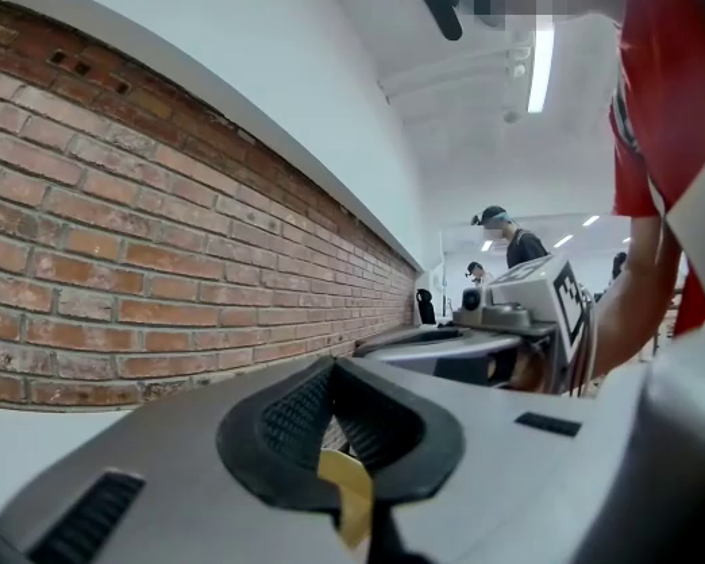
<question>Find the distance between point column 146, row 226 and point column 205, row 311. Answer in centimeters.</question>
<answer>Estimated: 25.1 centimeters.</answer>
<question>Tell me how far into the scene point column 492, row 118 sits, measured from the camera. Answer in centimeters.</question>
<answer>It's roughly 190.3 centimeters from the lens.</answer>
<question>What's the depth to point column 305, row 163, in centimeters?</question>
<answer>About 64.4 centimeters.</answer>
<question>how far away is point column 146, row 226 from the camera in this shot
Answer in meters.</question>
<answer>Roughly 0.306 meters from the viewpoint.</answer>
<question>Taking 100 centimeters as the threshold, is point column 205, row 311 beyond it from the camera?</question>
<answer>no</answer>
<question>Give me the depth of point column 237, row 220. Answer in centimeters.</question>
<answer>About 52.0 centimeters.</answer>
